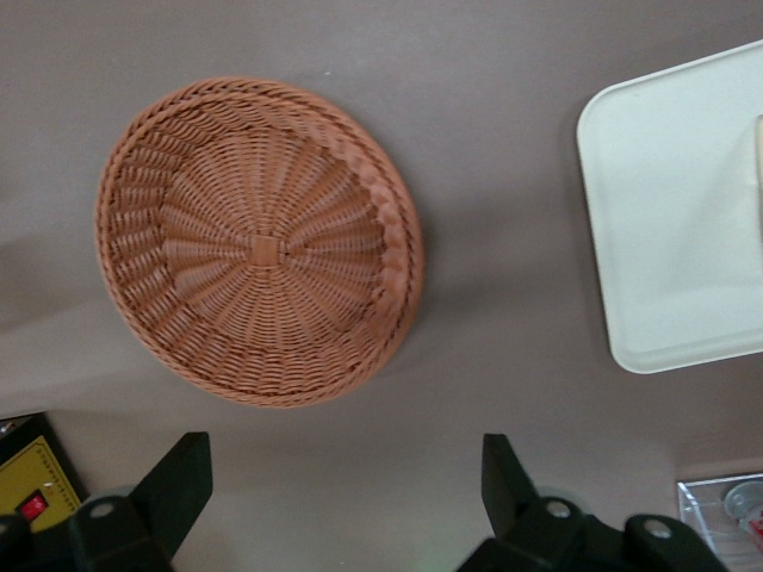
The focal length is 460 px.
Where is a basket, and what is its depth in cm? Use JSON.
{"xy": [260, 242], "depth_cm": 43.7}
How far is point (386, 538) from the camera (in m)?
0.560
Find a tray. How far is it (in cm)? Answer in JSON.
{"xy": [668, 228], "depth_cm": 40.5}
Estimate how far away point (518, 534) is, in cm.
9.5
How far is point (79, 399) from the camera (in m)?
0.539
